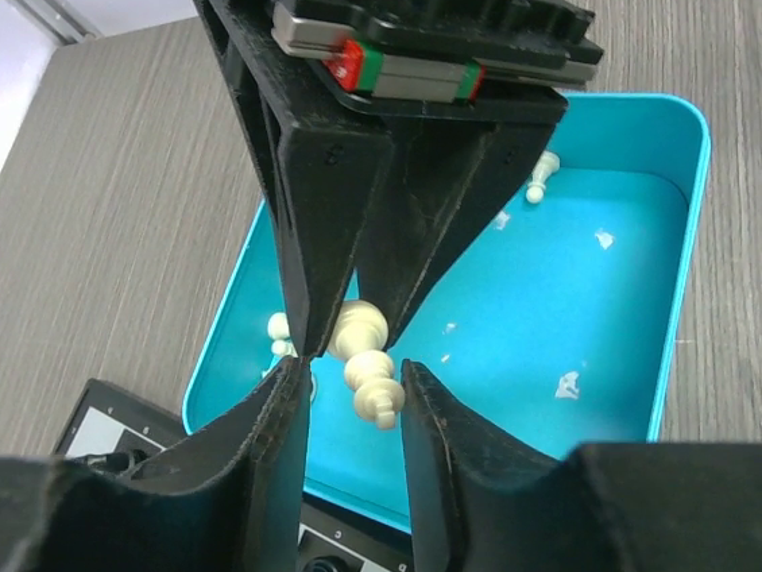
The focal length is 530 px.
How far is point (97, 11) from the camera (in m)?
0.51
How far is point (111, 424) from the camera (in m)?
0.30
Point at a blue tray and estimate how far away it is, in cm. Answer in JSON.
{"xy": [546, 329], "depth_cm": 24.2}
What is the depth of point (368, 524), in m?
0.23
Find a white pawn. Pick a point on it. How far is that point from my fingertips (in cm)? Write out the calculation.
Where the fingertips would meet: at (354, 371), depth: about 14.9 cm
White pawn: at (534, 196), depth: about 26.0 cm
Ahead = object depth - fingertip depth = 26.0 - 14.9 = 11.1 cm
Right of the fingertips: about 8.6 cm
Down from the fingertips: about -7.2 cm
Distance = sqrt(ahead^2 + right^2 + down^2) = sqrt(11.1^2 + 8.6^2 + (-7.2)^2) = 15.8 cm
